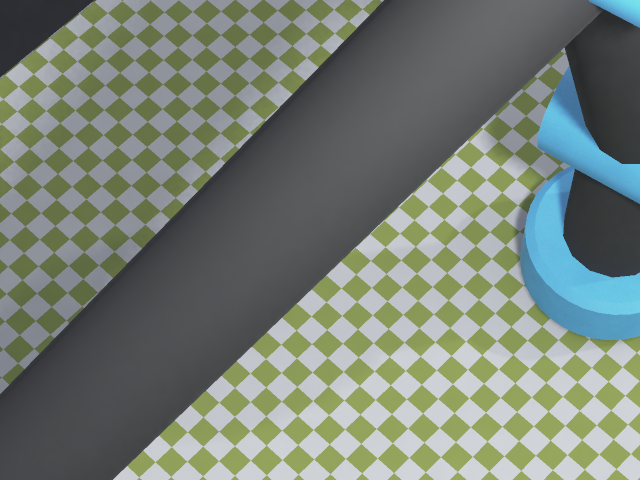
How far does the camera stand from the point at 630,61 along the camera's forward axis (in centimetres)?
68.1

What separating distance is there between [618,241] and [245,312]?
0.302m

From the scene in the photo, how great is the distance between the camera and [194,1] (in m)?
1.046

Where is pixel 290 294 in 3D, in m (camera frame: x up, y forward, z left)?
(-0.017, 0.646, 0.009)

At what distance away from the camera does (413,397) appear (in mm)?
945

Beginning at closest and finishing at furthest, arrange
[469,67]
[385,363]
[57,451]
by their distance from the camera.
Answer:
1. [469,67]
2. [57,451]
3. [385,363]

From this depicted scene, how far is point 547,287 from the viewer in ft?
3.082

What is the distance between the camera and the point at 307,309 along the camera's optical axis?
38.02 inches

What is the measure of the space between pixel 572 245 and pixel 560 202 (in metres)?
0.028

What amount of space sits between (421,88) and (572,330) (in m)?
0.375

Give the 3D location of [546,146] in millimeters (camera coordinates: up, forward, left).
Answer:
(39, 859, -94)

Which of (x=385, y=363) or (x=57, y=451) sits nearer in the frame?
(x=57, y=451)

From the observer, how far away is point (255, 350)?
0.956m

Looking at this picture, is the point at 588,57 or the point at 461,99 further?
the point at 588,57

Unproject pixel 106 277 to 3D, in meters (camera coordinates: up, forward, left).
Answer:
(-0.018, 0.974, 0.101)

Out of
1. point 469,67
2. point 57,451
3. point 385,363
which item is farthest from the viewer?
point 385,363

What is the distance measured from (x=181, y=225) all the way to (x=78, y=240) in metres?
0.341

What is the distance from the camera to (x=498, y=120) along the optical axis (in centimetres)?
101.4

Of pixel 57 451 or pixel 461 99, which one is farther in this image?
pixel 57 451

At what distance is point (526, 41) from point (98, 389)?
183mm

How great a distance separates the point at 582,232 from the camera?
0.916 metres

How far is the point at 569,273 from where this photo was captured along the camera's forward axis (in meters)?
0.935

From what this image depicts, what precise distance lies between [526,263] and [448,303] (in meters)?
0.042
